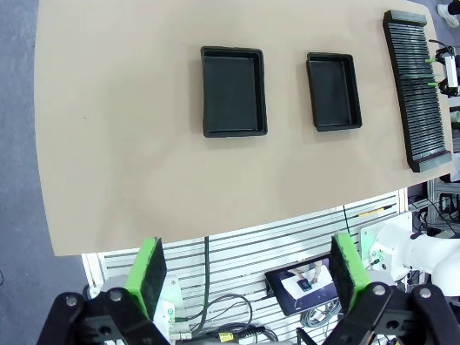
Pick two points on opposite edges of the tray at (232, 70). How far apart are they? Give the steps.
Actual size ≈ 12.7 cm
Edges: (204, 92), (263, 91)
Size in pixels = √((263 − 204)² + (92 − 91)²) = 59 px
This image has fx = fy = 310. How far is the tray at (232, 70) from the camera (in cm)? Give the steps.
Depth = focal length × actual size / size in pixels = 310 × 12.7 / 59 = 66.7 cm
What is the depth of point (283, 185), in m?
0.709
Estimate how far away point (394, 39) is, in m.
0.818
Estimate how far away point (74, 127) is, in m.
0.562
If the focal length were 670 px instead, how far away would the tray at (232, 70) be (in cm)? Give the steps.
Depth = focal length × actual size / size in pixels = 670 × 12.7 / 59 = 144.2 cm
